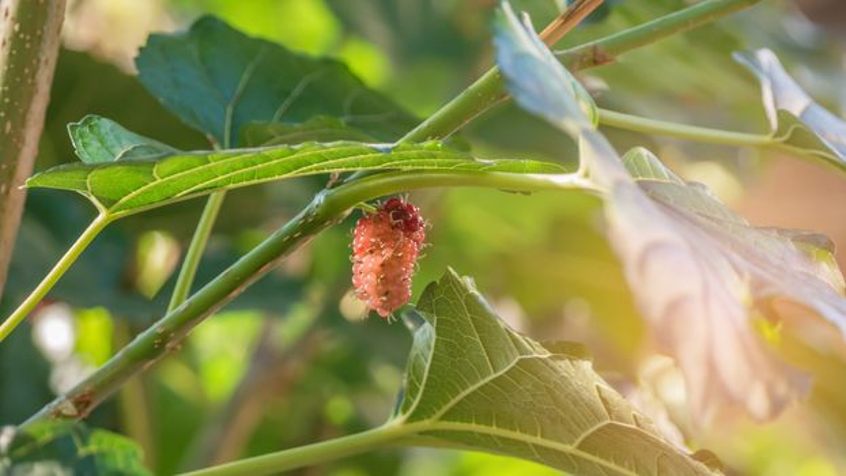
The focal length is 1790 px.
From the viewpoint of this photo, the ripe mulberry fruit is thirty-seven centimetres away.
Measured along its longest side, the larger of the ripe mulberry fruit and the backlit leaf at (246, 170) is the backlit leaf.
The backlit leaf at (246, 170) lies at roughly thirty-five centimetres from the camera.
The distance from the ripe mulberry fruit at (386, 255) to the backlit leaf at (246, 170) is four centimetres.
